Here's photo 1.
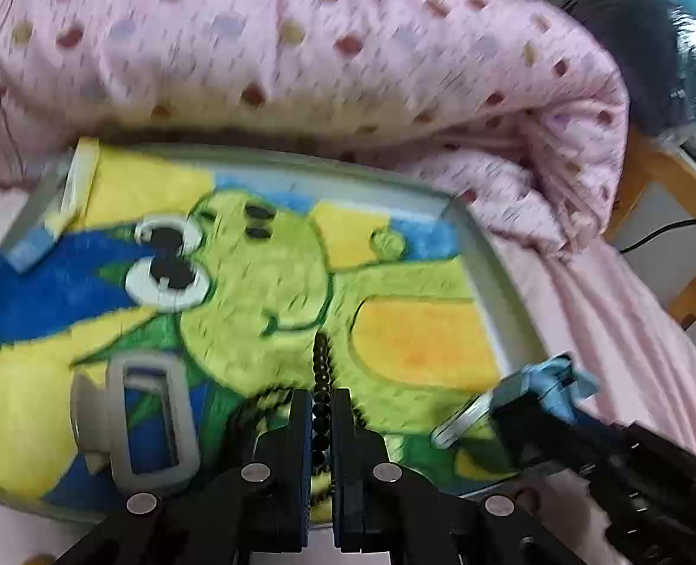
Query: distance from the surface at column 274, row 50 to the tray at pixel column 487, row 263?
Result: approx 230 millimetres
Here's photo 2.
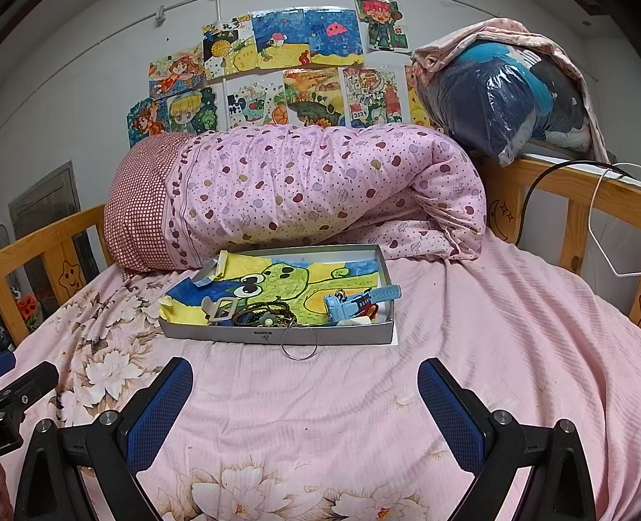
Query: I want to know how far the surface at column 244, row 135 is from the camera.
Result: That's 618 millimetres.
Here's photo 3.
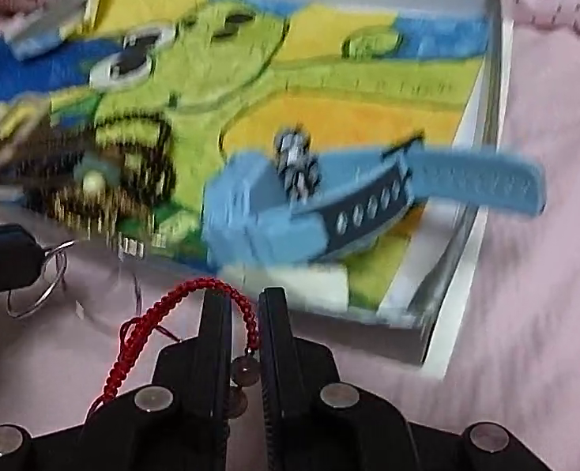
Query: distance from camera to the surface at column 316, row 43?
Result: 290 millimetres or so.
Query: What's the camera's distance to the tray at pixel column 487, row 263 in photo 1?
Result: 294 millimetres, roughly.
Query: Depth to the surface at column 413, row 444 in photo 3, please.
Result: Somewhere near 72 millimetres.
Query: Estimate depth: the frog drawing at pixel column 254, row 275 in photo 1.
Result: The camera is 232 millimetres from the frog drawing at pixel column 254, row 275 in photo 1.
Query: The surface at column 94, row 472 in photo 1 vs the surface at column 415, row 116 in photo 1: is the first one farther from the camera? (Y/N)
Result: N
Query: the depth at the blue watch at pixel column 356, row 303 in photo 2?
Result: Somewhere near 341 millimetres.
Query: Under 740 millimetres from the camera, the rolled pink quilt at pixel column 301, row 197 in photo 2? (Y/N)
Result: Y
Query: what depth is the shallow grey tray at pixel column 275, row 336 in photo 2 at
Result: It's 329 millimetres away.
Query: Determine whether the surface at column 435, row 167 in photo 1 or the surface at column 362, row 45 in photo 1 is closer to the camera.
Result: It's the surface at column 362, row 45 in photo 1.
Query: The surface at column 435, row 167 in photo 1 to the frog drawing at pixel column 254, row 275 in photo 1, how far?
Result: My estimate is 231 millimetres.
